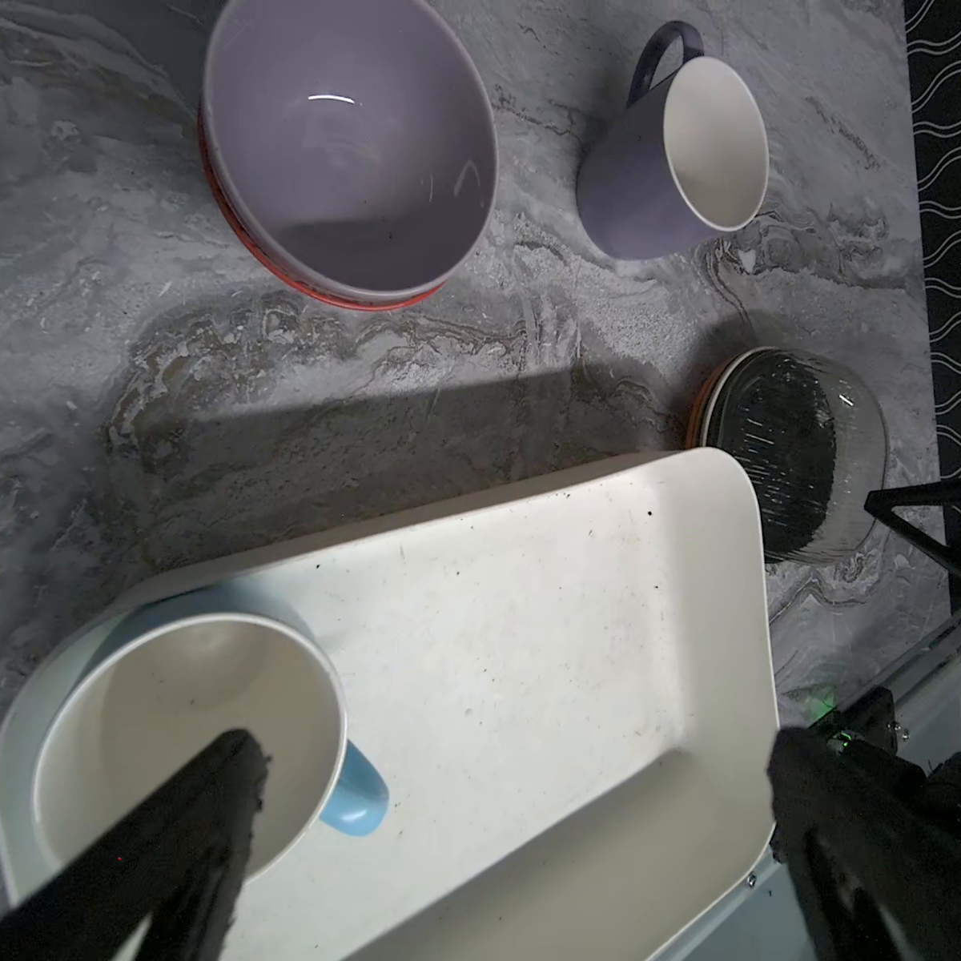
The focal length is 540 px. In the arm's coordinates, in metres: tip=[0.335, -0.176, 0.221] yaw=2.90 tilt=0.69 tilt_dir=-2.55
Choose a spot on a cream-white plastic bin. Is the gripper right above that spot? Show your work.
Cream-white plastic bin: pixel (540, 622)
Spot straight below the gripper: (315, 564)
Gap right in the image ≈ 0.136 m
Gap up in the image ≈ -0.047 m
Image right, in the arm's axes = (cos(yaw), sin(yaw)) = (cos(2.90), sin(2.90)) = (-0.971, 0.239)
Image up, in the arm's axes = (-sin(yaw), cos(yaw)) = (-0.239, -0.971)
Move = gap right * image right + gap up * image up = 0.136 * (-0.971, 0.239) + (-0.047) * (-0.239, -0.971) = (-0.121, 0.078) m
New position = tip + move = (0.335, -0.176) + (-0.121, 0.078) = (0.214, -0.098) m
Length of the move = sqrt((-0.121)^2 + 0.078^2) = 0.144 m
Lined up (within 0.02 m)? 0.144 >= 0.02, so no
